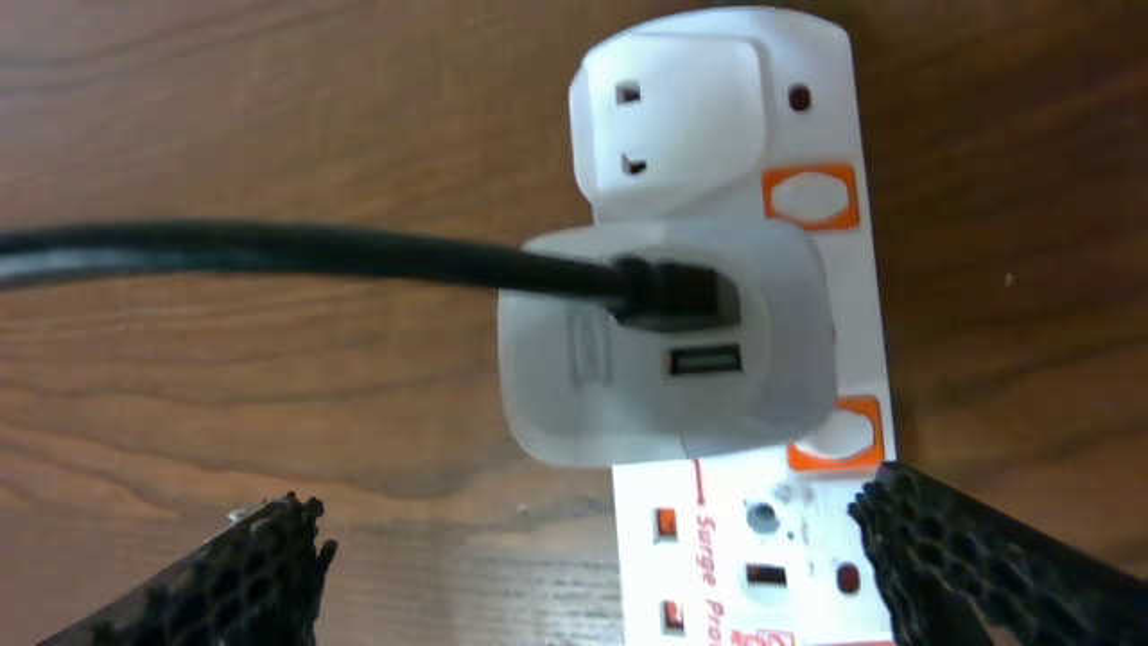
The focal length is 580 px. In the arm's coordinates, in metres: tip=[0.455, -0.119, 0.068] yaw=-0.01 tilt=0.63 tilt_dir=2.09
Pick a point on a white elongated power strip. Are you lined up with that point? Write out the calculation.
White elongated power strip: pixel (747, 573)
Spot straight below the gripper: (638, 483)
Offset right in the image ≈ 0.025 m
Offset up in the image ≈ -0.019 m
Image right, in the arm's axes = (cos(yaw), sin(yaw)) = (cos(-0.01), sin(-0.01)) = (1.000, -0.010)
Image up, in the arm's axes = (-sin(yaw), cos(yaw)) = (0.010, 1.000)
Move = offset right × image right + offset up × image up = 0.025 × (1.000, -0.010) + (-0.019) × (0.010, 1.000) = (0.025, -0.019) m
Target = tip + move = (0.455, -0.119) + (0.025, -0.019) = (0.480, -0.138) m
Length of the move = √(0.025² + (-0.019)²) = 0.031 m
Lined up (within 0.02 m)? 0.031 ≥ 0.02, so no
